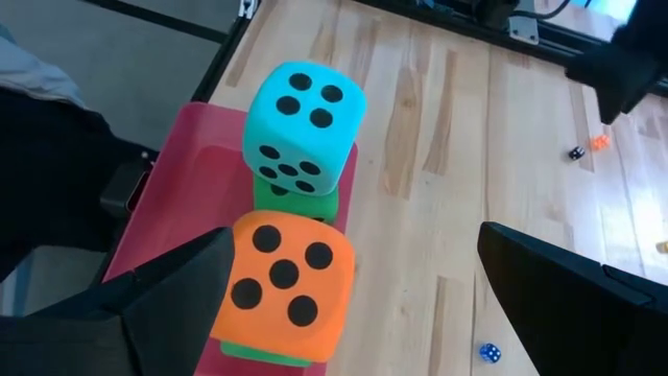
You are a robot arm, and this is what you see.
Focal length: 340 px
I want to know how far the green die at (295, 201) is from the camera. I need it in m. 0.30
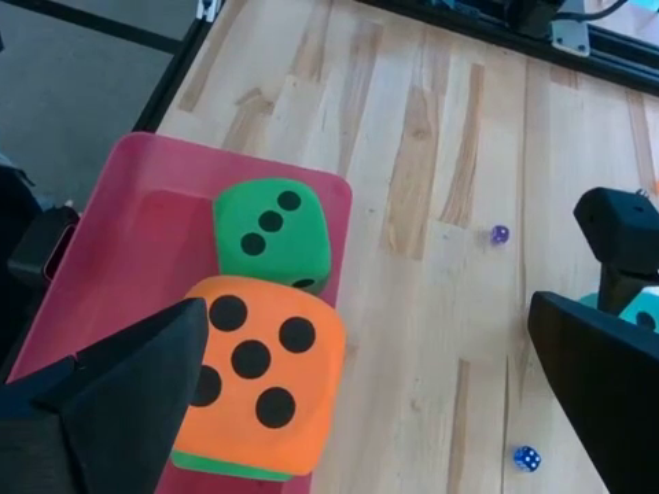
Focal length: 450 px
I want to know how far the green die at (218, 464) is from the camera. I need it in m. 0.19
